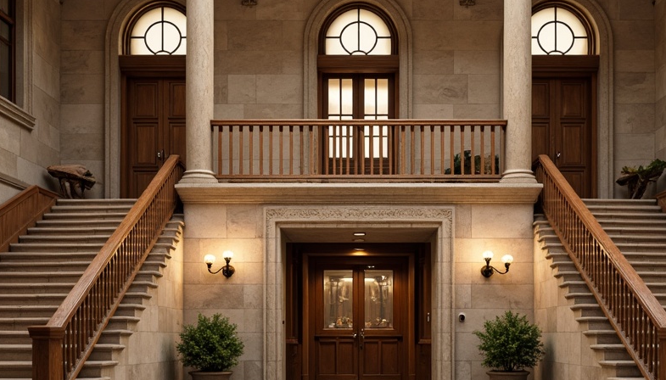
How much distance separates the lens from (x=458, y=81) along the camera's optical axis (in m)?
17.0

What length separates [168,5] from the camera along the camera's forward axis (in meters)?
17.5

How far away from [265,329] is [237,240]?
139 cm

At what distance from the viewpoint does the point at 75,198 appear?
1654 cm

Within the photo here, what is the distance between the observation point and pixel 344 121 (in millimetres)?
13154

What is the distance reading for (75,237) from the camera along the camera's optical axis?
1357 cm

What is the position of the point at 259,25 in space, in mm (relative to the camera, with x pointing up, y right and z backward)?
(3135, -1406, -17234)

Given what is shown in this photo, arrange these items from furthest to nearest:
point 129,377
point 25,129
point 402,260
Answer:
point 402,260 > point 25,129 > point 129,377

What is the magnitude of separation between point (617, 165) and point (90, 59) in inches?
401

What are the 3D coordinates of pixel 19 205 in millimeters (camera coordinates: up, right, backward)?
(-240, -4793, -13876)

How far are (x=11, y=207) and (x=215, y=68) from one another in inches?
199

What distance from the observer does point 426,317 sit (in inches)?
667

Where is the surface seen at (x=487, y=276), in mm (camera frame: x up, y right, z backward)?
(-1294, 2298, -13311)

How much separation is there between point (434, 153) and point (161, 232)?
5508mm

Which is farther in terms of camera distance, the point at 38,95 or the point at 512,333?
the point at 38,95

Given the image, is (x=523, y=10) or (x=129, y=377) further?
(x=523, y=10)

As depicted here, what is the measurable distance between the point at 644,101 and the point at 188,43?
28.4 feet

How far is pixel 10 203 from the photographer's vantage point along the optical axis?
13.6 metres

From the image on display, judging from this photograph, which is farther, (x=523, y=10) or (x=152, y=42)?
(x=152, y=42)

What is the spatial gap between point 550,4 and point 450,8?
1952 millimetres

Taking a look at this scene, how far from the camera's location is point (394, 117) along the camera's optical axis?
56.6 feet

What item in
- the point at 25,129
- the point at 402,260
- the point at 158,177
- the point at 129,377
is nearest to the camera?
the point at 129,377

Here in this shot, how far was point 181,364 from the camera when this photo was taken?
1304 cm
